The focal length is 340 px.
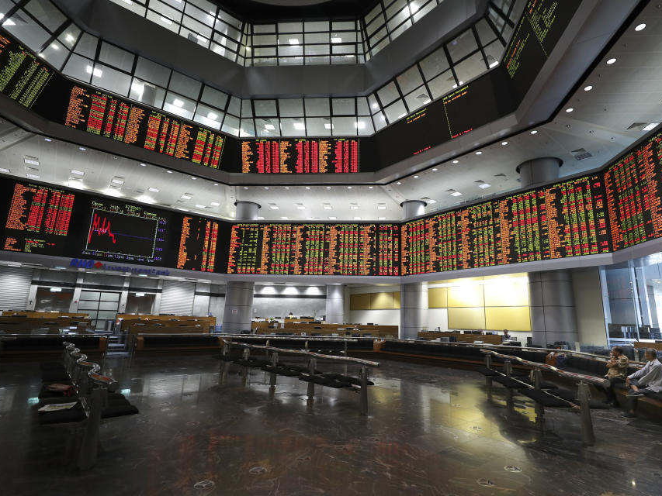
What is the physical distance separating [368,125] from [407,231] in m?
5.47

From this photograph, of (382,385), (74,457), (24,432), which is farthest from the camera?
(382,385)

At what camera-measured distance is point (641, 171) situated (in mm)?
8299

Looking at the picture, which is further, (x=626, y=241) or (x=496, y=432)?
(x=626, y=241)

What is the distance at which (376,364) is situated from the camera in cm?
524

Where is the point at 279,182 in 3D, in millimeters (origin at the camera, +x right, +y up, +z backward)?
(-2264, 2878, -14826)

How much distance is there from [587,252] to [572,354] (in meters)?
3.23

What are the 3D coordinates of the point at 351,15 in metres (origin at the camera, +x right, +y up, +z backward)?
(1.03, 11.24, -16.29)

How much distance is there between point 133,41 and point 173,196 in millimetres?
6705

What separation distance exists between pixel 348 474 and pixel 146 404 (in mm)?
3761

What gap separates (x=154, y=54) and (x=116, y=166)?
4.78 m

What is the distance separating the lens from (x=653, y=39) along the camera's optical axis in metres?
6.62

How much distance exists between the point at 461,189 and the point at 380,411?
40.2 ft

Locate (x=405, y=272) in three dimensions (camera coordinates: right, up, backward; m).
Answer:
(3.25, -1.06, -14.60)

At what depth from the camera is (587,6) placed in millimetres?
6235

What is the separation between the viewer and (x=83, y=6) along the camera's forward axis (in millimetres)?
12375

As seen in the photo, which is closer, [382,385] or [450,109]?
[382,385]

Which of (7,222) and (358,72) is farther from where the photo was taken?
(358,72)

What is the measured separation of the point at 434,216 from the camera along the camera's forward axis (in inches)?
541

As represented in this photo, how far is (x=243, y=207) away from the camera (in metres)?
16.9

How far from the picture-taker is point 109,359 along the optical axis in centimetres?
989

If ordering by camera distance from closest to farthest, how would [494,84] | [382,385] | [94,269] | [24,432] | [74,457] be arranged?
1. [74,457]
2. [24,432]
3. [382,385]
4. [494,84]
5. [94,269]

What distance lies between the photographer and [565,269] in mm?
10532
